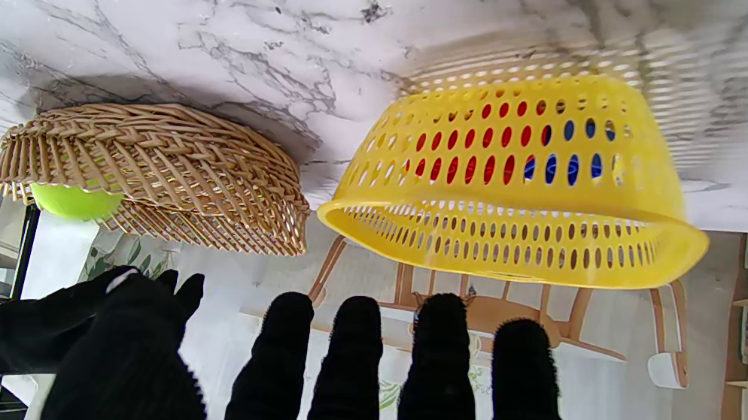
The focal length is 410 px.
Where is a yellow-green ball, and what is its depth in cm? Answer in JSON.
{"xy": [77, 203], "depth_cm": 36.2}
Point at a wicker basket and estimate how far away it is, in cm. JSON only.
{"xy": [204, 177], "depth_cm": 26.6}
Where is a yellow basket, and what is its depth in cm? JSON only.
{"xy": [512, 185], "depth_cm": 14.7}
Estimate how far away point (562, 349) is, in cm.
60.9
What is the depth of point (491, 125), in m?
0.16
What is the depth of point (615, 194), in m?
0.14
